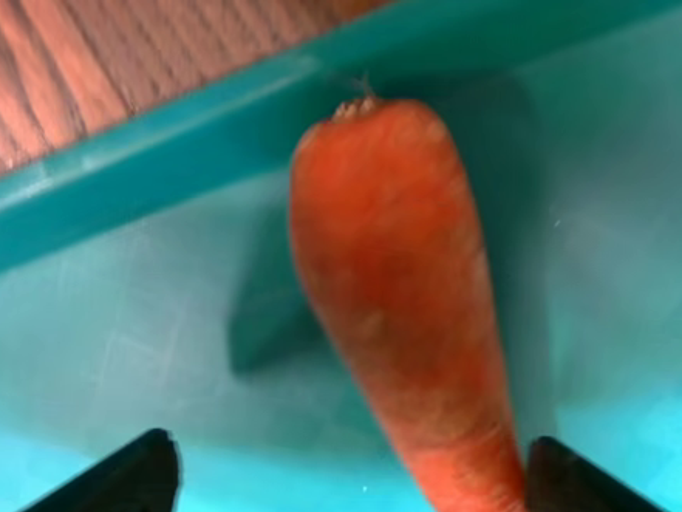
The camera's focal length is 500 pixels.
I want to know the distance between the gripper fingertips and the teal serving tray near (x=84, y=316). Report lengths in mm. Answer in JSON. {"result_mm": 64}
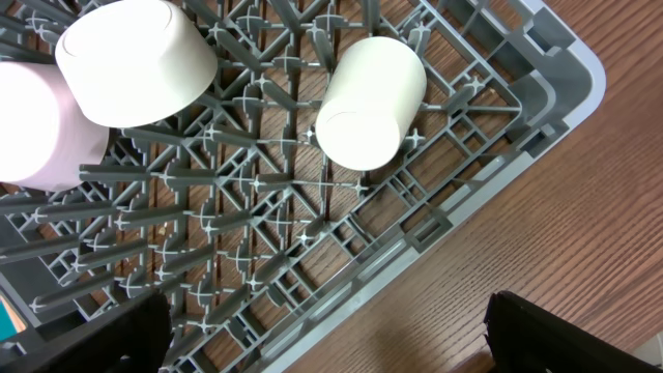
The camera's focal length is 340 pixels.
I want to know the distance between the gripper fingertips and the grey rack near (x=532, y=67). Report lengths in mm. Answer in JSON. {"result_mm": 255}
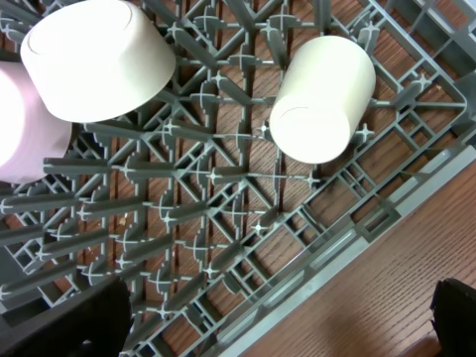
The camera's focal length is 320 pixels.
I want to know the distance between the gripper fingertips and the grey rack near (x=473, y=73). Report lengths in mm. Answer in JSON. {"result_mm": 253}
